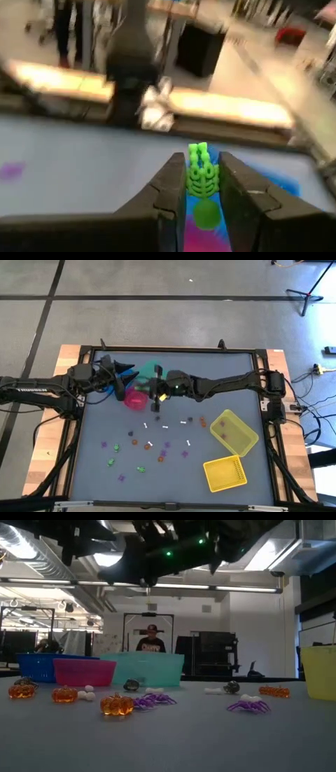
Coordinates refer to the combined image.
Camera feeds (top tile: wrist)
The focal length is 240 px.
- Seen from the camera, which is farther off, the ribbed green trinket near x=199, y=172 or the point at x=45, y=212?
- The point at x=45, y=212 is the more distant one.
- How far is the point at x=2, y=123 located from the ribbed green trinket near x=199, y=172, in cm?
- Straight line: 41.2 cm.
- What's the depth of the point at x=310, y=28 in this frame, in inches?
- 201.6 in or so.
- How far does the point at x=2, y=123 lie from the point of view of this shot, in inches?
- About 15.8 in.
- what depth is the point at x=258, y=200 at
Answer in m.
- Close to 0.063 m.
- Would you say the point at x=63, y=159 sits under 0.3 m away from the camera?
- no
